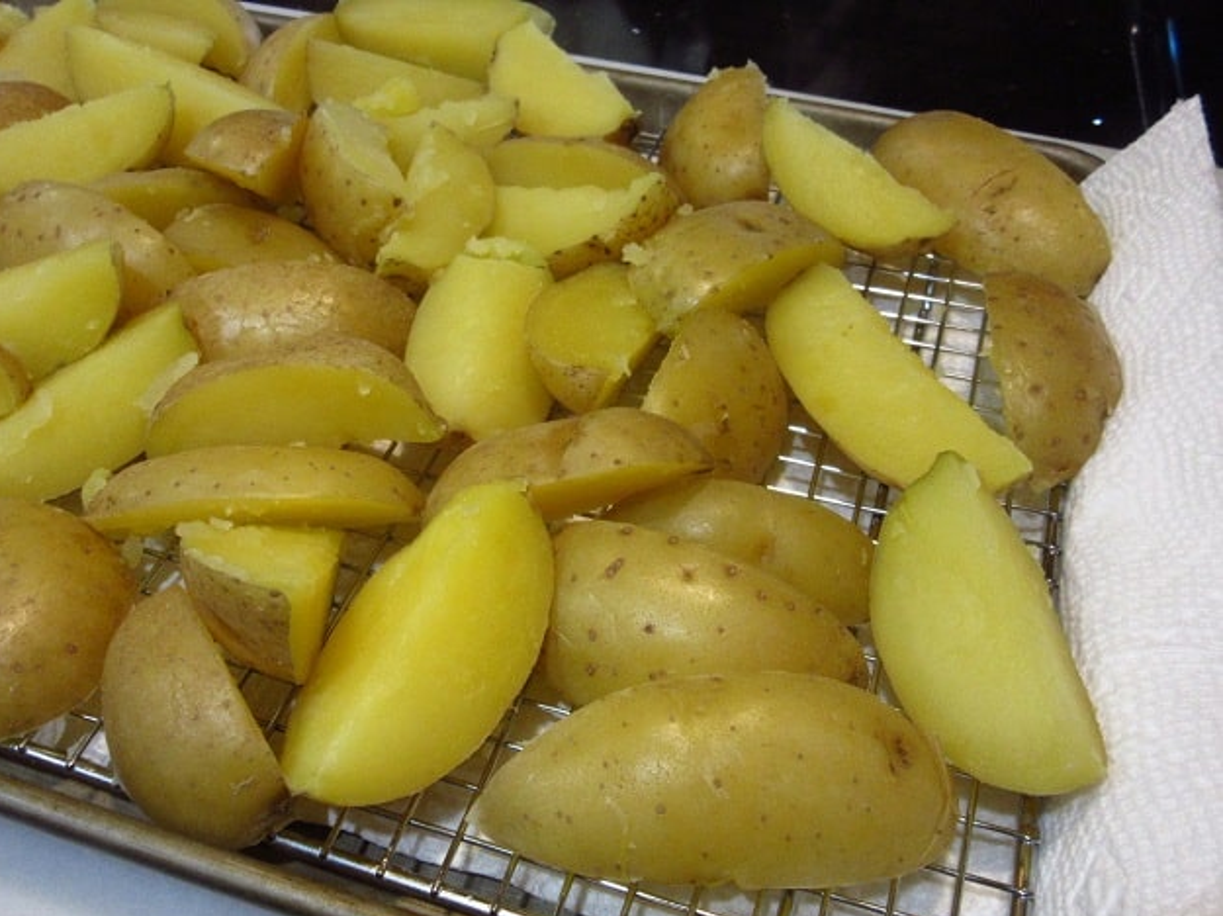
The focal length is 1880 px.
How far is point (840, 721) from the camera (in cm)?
33.4
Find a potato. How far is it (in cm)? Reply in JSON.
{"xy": [728, 785], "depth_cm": 32.8}
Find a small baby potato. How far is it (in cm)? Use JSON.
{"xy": [186, 729], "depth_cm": 34.2}
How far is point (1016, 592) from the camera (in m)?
0.356
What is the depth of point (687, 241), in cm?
42.4
